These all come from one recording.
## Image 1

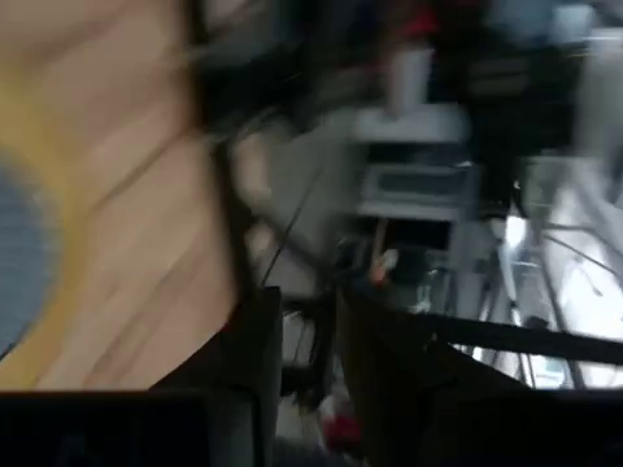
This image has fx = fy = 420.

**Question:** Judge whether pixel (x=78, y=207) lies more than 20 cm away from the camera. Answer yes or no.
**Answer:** yes

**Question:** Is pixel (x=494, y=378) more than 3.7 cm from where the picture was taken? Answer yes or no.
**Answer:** yes

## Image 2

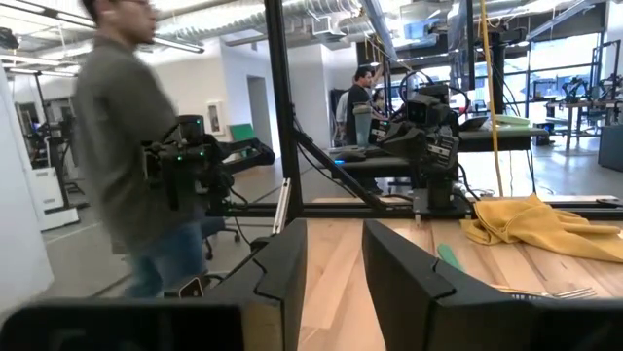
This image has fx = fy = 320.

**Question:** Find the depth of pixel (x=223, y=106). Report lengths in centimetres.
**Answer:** 482.9 cm

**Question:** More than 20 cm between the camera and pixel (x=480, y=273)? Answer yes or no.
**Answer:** yes

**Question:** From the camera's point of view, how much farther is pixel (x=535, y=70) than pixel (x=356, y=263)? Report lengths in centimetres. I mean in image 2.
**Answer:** 414.3 cm

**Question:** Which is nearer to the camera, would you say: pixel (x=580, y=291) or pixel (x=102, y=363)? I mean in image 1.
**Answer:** pixel (x=102, y=363)

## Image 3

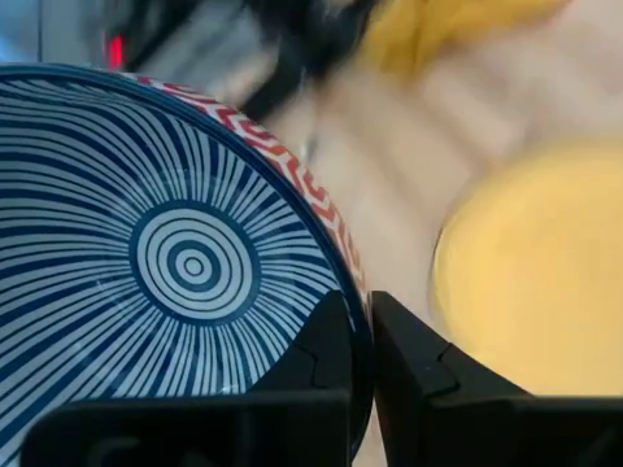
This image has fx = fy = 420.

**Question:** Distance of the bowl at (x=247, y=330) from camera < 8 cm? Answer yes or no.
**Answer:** no

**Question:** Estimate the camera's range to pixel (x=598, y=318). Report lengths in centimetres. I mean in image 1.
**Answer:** 373.3 cm

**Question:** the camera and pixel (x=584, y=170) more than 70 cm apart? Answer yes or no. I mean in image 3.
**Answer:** no

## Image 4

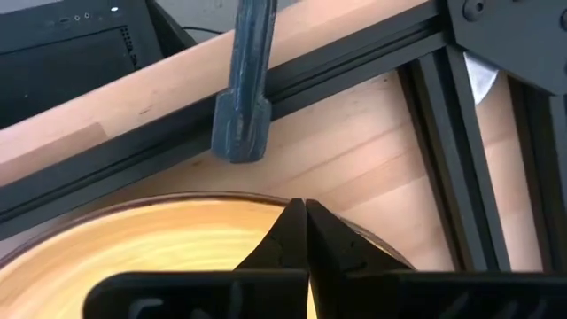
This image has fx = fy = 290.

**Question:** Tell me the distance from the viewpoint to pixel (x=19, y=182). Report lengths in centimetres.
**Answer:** 14.0 cm

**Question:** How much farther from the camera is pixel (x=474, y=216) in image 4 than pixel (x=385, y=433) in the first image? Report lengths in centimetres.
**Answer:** 9.8 cm

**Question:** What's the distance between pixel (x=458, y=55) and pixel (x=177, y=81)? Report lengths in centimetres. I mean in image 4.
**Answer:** 14.8 cm

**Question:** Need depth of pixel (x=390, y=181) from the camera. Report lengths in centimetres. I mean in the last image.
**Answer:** 17.5 cm

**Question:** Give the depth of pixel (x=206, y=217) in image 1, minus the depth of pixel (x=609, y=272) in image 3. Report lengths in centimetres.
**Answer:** 19.5 cm

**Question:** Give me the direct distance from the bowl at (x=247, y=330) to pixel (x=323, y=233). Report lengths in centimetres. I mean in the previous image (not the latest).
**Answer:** 6.5 cm

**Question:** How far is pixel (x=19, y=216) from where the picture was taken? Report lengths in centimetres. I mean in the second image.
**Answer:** 221.3 cm

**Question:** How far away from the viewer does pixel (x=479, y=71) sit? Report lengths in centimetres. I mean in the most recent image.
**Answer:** 15.8 cm

